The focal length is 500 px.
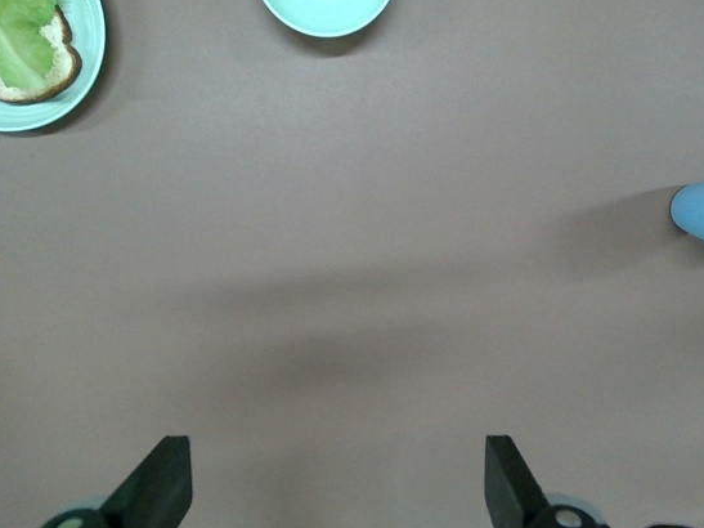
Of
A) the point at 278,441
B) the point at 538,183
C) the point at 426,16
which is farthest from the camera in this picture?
the point at 278,441

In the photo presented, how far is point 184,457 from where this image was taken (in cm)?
15.0

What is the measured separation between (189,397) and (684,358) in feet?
1.939

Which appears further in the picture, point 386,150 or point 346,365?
point 346,365

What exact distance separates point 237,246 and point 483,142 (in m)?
0.286

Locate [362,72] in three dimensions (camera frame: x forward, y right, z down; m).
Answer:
(0.509, 0.011, -0.196)

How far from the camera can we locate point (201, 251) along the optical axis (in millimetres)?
538

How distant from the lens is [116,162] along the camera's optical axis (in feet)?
1.691

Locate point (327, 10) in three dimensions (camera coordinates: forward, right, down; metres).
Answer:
(0.485, -0.024, -0.248)

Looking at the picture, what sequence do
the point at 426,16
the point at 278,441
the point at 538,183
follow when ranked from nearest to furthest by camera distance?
1. the point at 426,16
2. the point at 538,183
3. the point at 278,441

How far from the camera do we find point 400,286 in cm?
55.7

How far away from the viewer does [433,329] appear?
568mm

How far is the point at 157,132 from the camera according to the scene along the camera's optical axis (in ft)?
1.678

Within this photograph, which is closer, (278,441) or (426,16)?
(426,16)

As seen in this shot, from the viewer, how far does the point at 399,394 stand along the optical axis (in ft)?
1.911

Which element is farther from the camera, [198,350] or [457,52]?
[198,350]

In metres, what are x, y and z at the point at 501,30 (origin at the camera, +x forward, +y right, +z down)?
(0.507, 0.155, -0.243)

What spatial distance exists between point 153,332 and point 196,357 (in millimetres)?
53

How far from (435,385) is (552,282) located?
0.592ft

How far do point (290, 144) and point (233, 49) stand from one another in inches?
4.25

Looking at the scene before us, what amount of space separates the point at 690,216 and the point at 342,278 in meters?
0.384

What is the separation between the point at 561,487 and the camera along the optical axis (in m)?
0.619

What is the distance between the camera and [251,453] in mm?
588
